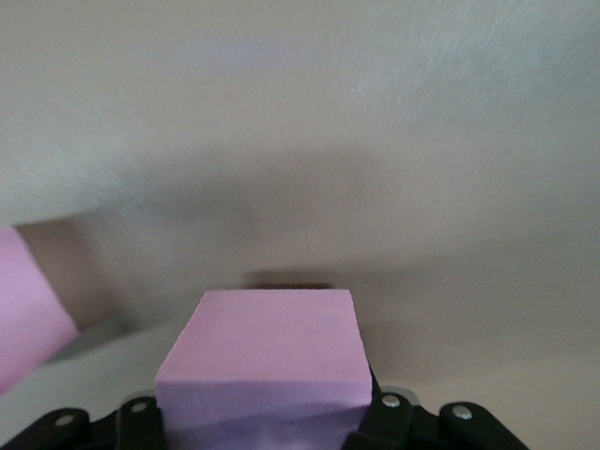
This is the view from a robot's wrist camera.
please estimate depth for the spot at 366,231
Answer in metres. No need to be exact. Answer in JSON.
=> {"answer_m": 0.17}
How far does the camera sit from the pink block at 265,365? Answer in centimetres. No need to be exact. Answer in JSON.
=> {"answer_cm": 11}
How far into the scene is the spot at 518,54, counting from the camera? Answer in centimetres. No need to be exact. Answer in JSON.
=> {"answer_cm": 15}
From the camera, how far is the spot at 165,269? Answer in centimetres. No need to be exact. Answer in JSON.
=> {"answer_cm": 18}
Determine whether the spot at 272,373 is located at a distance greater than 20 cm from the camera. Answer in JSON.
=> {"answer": false}
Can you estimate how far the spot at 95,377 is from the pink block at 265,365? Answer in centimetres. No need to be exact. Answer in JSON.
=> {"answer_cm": 14}
